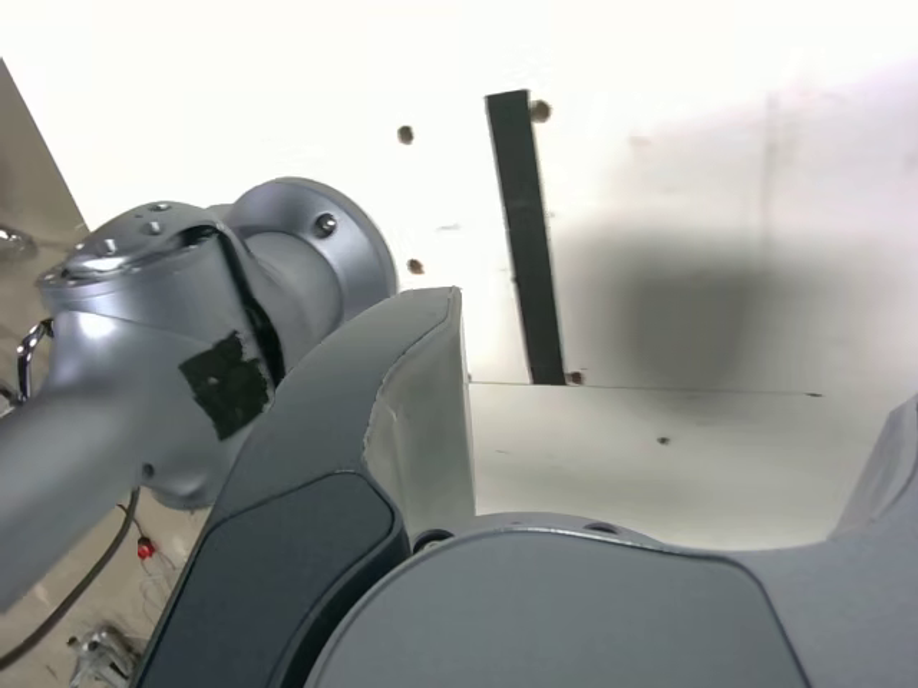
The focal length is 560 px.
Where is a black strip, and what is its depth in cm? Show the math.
Pixel: (524, 237)
Endpoints: (506, 94), (546, 383)
Size in the image = √((546 - 506)² + (383 - 94)²) = 292 px
True size ≈ 14.8 cm
Depth = focal length · true size / size in the image = 560 · 14.8 / 292 = 28.4 cm
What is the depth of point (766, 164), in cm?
22.1
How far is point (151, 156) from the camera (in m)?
0.32
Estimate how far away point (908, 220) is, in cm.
21.5
